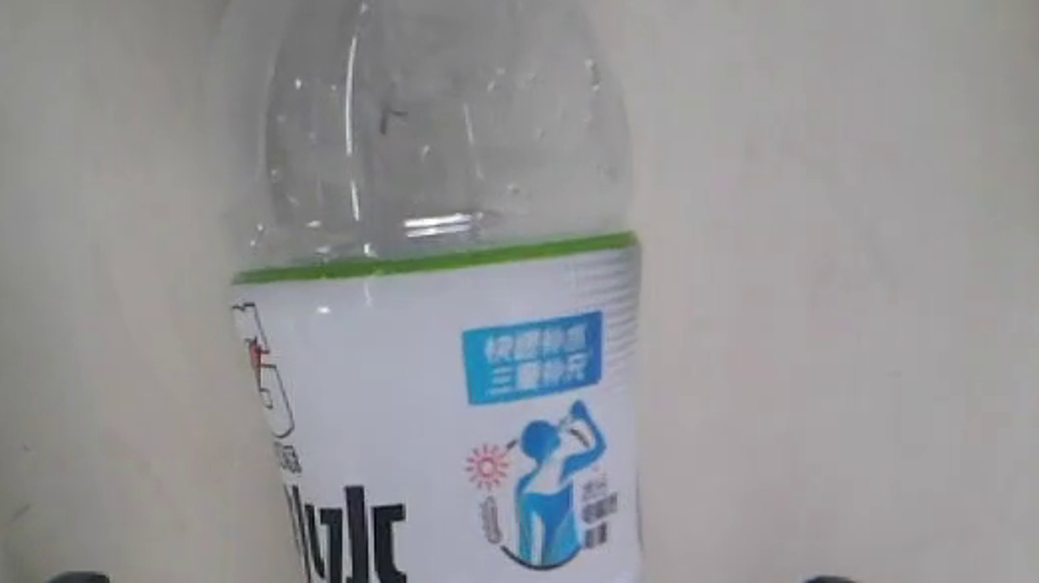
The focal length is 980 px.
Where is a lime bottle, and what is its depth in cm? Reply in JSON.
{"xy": [448, 494], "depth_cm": 13.7}
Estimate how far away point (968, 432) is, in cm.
25.2
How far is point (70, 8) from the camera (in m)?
0.19
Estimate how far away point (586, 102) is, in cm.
21.8
